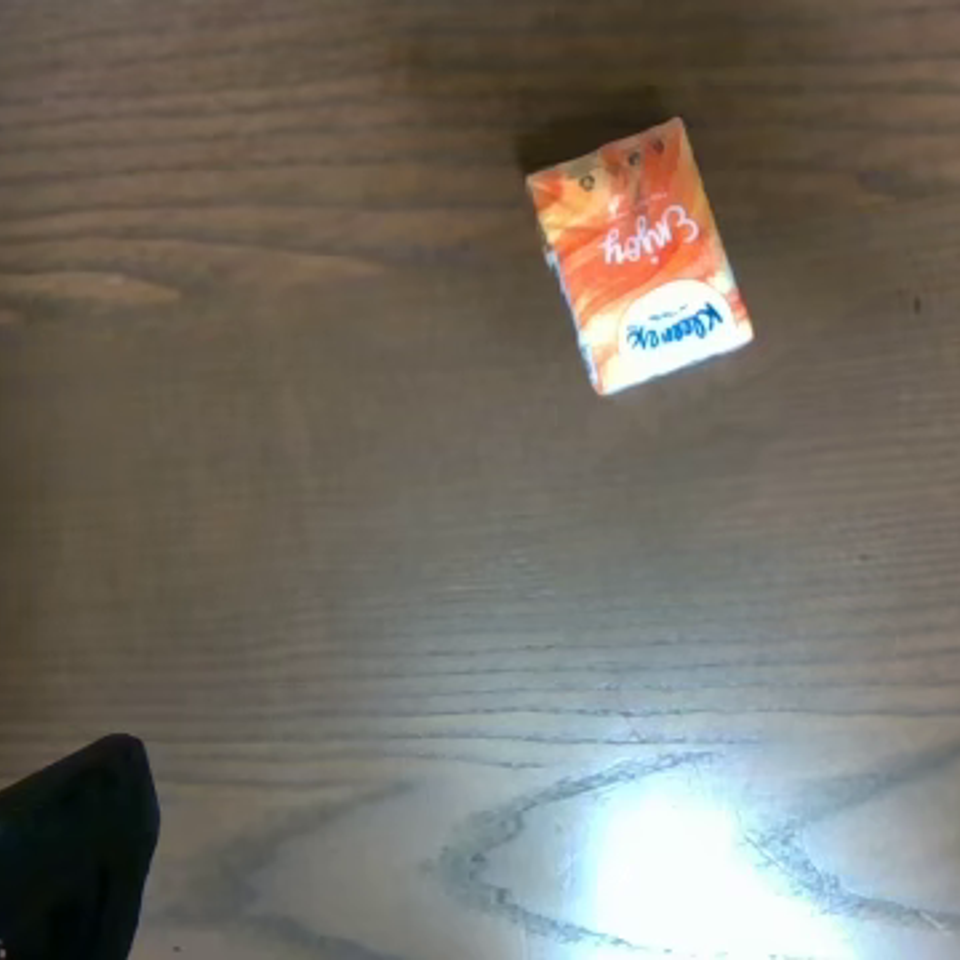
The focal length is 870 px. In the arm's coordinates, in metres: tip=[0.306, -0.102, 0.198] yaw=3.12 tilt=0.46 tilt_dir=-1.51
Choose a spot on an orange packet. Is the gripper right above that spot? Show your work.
Orange packet: pixel (622, 201)
Going straight down, the gripper lands at: (581, 580)
Gap right in the picture ~ 0.011 m
Gap up in the picture ~ 0.122 m
Picture right, in the arm's axes = (cos(yaw), sin(yaw)) = (cos(3.12), sin(3.12)) = (-1.000, 0.022)
Picture up, in the arm's axes = (-sin(yaw), cos(yaw)) = (-0.022, -1.000)
Move = gap right * picture right + gap up * picture up = 0.011 * (-1.000, 0.022) + 0.122 * (-0.022, -1.000) = (-0.014, -0.122) m
Goal = tip + move = (0.306, -0.102) + (-0.014, -0.122) = (0.292, -0.224) m
Distance to move = sqrt((-0.014)**2 + (-0.122)**2) = 0.123 m
Lined up (within 0.02 m)? 0.123 >= 0.02, so no
